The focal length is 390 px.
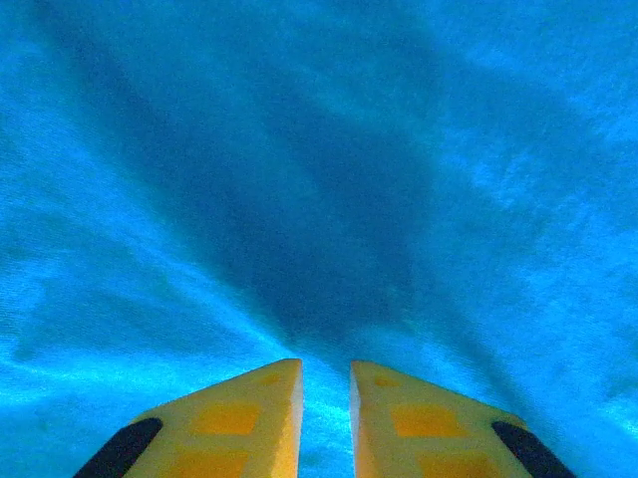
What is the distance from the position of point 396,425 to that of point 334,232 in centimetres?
5.1

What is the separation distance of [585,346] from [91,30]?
156mm

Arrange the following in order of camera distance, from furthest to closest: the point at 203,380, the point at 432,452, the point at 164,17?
the point at 203,380, the point at 164,17, the point at 432,452

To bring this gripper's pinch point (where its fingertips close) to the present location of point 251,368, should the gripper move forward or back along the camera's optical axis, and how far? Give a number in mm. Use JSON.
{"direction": "forward", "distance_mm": 21}

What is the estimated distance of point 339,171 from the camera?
10.1 cm

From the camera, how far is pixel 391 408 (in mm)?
68

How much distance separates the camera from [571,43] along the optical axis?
9.3 centimetres

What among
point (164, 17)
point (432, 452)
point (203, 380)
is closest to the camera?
point (432, 452)

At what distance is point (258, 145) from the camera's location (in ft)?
0.333

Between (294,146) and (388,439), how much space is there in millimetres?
71

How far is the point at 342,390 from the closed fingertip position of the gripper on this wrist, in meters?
0.023

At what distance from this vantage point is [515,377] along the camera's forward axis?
11.0 cm

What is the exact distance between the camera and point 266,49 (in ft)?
0.318

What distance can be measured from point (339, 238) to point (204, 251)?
1.46 inches

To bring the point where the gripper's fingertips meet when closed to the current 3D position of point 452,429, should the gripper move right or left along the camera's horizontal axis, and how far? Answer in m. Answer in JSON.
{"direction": "right", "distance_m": 0.020}

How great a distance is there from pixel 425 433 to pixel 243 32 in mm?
95

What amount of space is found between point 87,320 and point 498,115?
5.01 inches

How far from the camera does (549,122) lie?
0.096 metres

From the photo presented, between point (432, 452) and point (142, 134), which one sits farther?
point (142, 134)

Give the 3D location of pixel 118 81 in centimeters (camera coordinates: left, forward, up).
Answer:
(5.3, 10.1, 4.2)

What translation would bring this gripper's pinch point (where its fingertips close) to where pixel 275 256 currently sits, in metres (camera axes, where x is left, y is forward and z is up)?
(0.013, 0.011, 0.029)

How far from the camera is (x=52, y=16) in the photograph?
3.76 inches

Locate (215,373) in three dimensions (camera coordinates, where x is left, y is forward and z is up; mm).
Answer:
(31, 115, -40)

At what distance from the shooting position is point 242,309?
0.110m

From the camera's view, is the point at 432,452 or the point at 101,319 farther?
the point at 101,319

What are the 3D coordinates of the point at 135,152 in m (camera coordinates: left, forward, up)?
(0.049, 0.103, 0.023)

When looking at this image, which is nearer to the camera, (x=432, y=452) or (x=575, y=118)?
(x=432, y=452)
